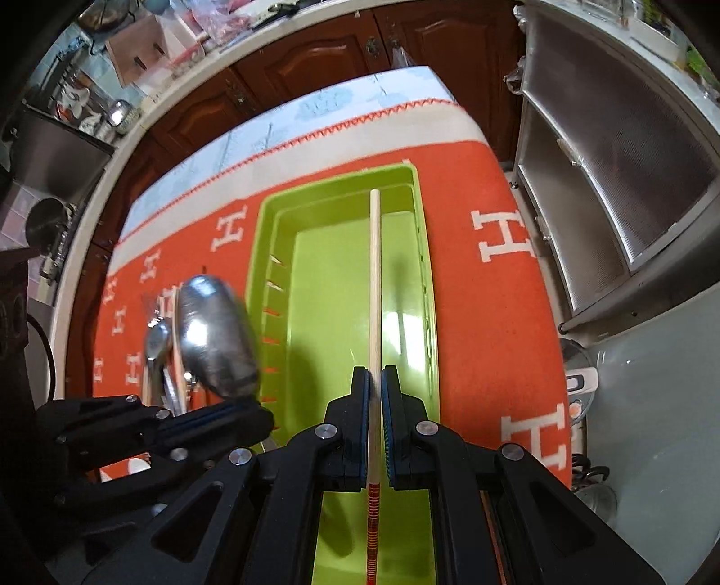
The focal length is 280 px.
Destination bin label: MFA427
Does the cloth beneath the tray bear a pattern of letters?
Yes, it does.
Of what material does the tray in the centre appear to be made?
Plastic
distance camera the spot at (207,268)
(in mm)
258 millimetres
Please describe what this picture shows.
In a kitchen, a black gripper holds a slender pale stick above a lime-green tray on an orange-red cloth, with metal spoons and other utensils to the left.
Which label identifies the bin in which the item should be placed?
MFA427
